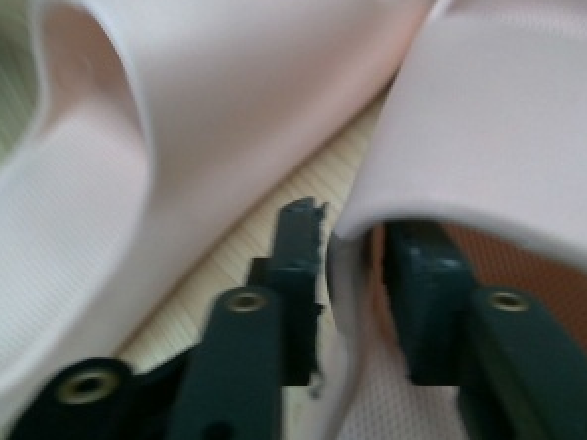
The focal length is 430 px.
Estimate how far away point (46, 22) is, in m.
0.141
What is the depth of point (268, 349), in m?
0.060
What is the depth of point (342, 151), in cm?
17.5
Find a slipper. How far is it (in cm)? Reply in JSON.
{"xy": [207, 70], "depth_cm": 12.6}
